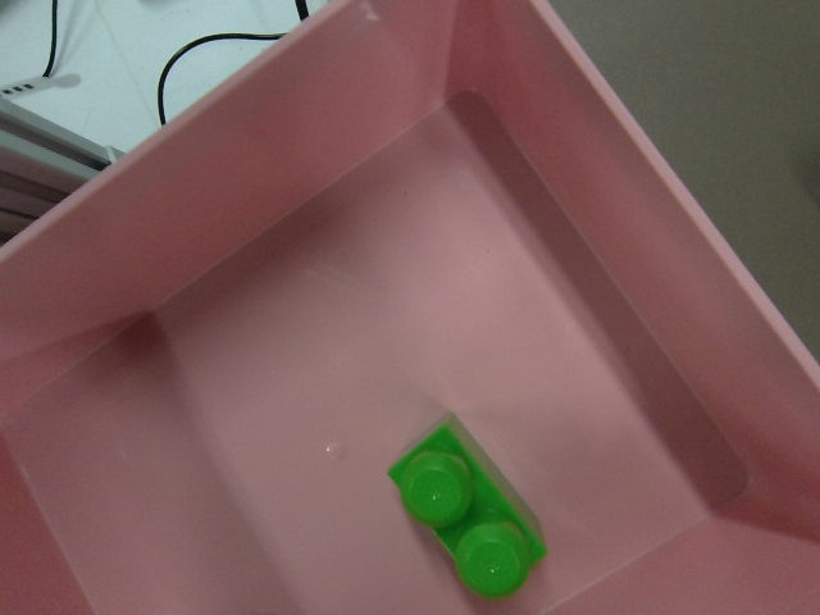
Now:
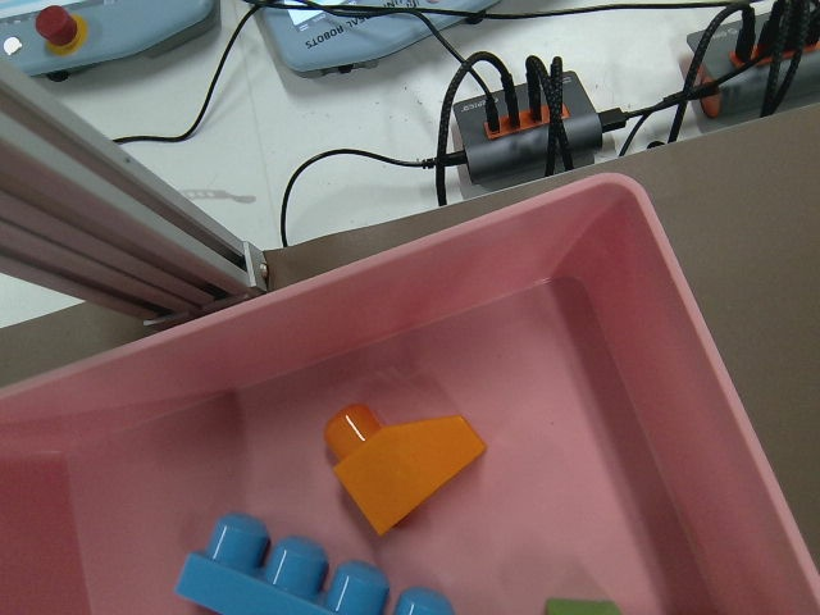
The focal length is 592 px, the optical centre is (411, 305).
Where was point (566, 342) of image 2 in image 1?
[480, 162]
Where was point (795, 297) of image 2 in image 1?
[709, 47]
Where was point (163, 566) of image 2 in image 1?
[129, 506]
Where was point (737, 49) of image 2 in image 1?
out of view
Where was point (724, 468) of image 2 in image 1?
[653, 222]
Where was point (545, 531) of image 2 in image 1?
[502, 361]
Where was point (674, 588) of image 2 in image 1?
[644, 380]
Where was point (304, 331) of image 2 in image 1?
[183, 214]
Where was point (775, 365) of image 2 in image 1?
[703, 125]
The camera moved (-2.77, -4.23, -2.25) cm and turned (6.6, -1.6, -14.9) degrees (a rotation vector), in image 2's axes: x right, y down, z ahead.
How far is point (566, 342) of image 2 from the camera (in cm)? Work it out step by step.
In image 1: (480, 162)
Lens distortion: small
Without the rotation = (480, 162) rotated by (-6.6, 1.6, 14.9) degrees = (520, 255)
Parallax in y = 255 - 342 = -87 px
Pixels from centre = 255 - 305 = -50 px
Depth = (focal length * move down - pixels from centre * move ahead) / parallax = (592 * (-4.23) - (-50) * (-2.25)) / (-87) = (-2504.16 - 112.5) / (-87) = -2616.66 / (-87) = 30.1 cm
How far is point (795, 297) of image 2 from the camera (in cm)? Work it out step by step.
In image 1: (709, 47)
Lens distortion: small
Without the rotation = (709, 47) rotated by (-6.6, 1.6, 14.9) degrees = (766, 205)
Parallax in y = 205 - 297 = -92 px
Pixels from centre = 205 - 305 = -100 px
Depth = (focal length * move down - pixels from centre * move ahead) / parallax = (592 * (-4.23) - (-100) * (-2.25)) / (-92) = (-2504.16 - 225) / (-92) = -2729.16 / (-92) = 29.7 cm
